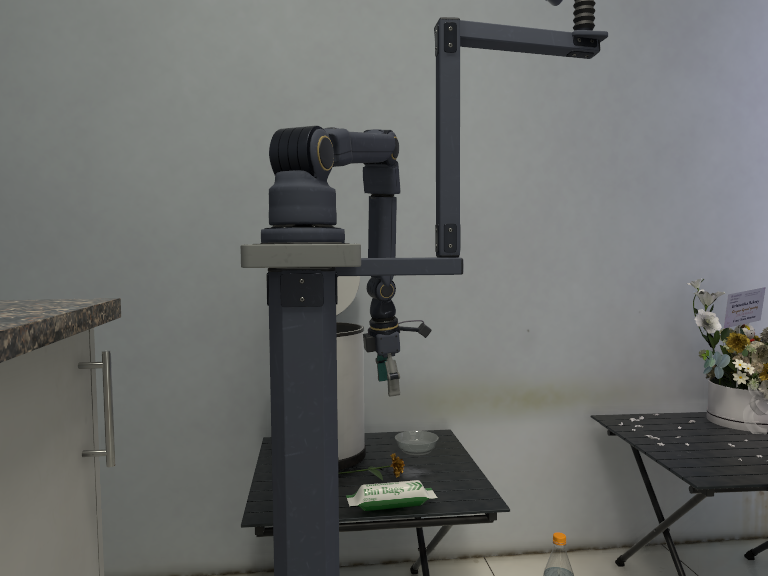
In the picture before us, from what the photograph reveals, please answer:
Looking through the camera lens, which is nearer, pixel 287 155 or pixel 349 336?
pixel 287 155

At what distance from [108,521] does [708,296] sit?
1859mm

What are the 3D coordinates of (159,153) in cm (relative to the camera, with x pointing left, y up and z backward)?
(63.9, 38.3, -173.2)

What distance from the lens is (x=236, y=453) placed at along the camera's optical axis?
1.82m

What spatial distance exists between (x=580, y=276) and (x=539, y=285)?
0.444 ft

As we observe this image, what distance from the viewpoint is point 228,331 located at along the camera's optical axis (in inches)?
70.46

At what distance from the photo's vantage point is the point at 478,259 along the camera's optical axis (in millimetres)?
1862

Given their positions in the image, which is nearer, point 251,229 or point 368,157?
point 368,157

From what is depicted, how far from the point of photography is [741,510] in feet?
6.64

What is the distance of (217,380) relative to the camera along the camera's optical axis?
1796mm

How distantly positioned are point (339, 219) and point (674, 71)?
1139mm

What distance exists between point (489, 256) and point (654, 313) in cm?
57.2

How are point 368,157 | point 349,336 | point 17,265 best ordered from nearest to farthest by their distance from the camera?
point 368,157, point 349,336, point 17,265

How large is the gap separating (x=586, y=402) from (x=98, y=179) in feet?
5.29

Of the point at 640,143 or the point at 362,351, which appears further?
the point at 640,143

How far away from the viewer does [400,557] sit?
1899 mm

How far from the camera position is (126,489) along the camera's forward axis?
178.7 centimetres

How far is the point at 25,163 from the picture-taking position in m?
1.69

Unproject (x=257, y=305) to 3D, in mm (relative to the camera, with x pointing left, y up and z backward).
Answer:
(373, -52, -1794)

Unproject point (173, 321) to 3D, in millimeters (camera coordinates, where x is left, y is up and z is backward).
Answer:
(612, -97, -1769)

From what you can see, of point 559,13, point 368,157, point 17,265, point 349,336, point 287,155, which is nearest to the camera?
point 287,155

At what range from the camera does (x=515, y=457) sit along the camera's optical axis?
192.0 centimetres

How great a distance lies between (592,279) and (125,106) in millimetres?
1476
